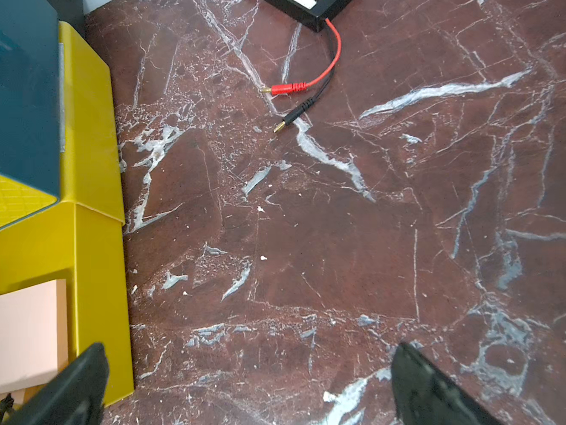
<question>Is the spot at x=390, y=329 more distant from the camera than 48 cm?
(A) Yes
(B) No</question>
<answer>(B) No</answer>
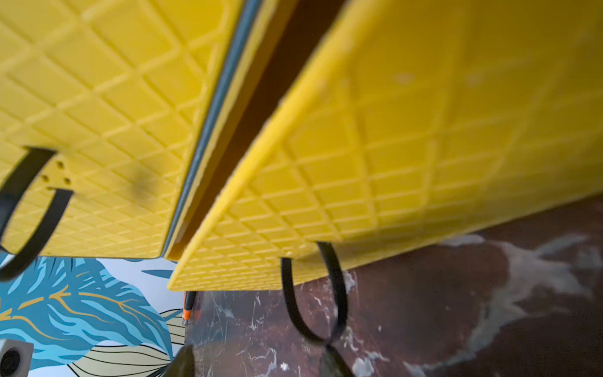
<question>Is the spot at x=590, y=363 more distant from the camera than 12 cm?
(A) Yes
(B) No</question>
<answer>(B) No</answer>
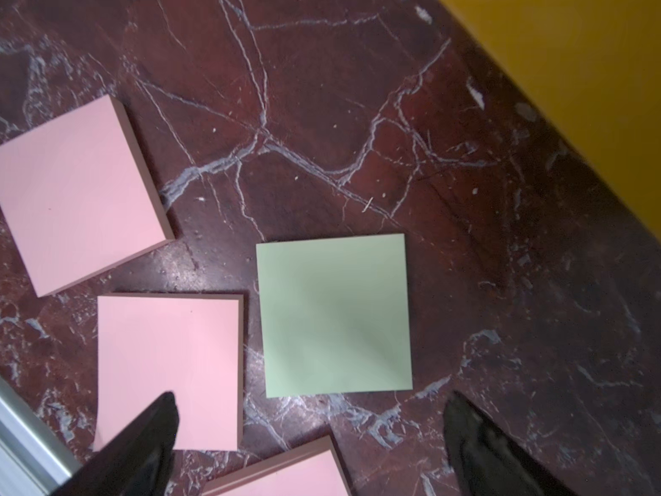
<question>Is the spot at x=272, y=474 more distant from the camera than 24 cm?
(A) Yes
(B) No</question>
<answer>(B) No</answer>
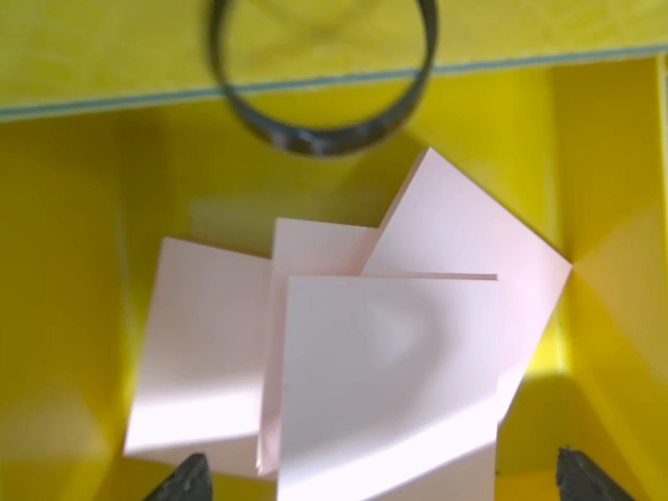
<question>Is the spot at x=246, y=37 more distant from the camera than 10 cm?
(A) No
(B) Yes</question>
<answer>(A) No</answer>
